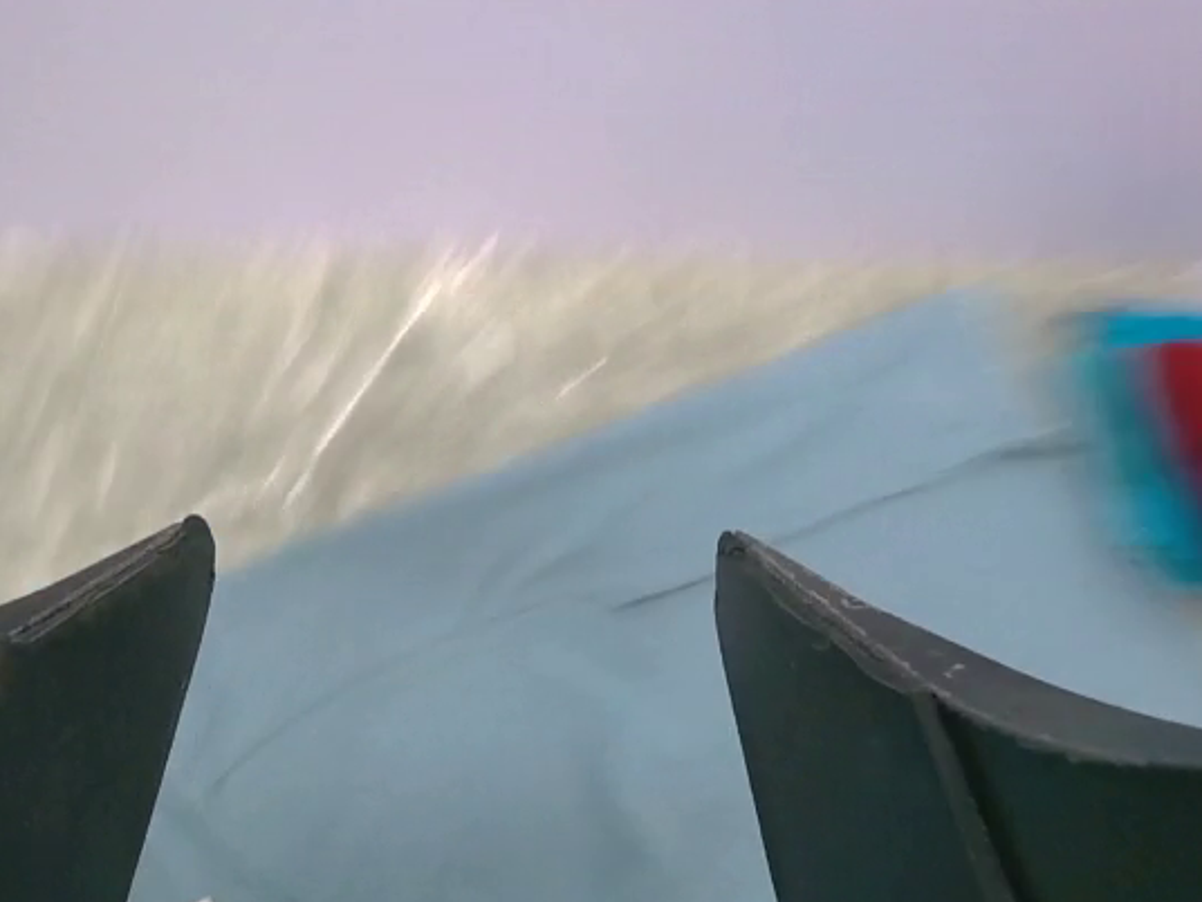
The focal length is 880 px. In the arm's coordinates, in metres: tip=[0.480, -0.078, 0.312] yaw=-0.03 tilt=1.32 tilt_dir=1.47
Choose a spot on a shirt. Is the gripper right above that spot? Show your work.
Shirt: at (566, 707)
Spot straight below the gripper: (315, 736)
Error right in the picture ~ 0.125 m
Error up in the picture ~ 0.019 m
Picture right, in the arm's axes = (cos(yaw), sin(yaw)) = (cos(-0.03), sin(-0.03)) = (1.000, -0.030)
Picture up, in the arm's axes = (-sin(yaw), cos(yaw)) = (0.030, 1.000)
Move = error right * picture right + error up * picture up = 0.125 * (1.000, -0.030) + 0.019 * (0.030, 1.000) = (0.126, 0.015) m
Goal = tip + move = (0.480, -0.078) + (0.126, 0.015) = (0.606, -0.063) m
Length of the move = sqrt(0.126**2 + 0.015**2) = 0.127 m
Lined up (within 0.02 m)? 0.127 >= 0.02, so no
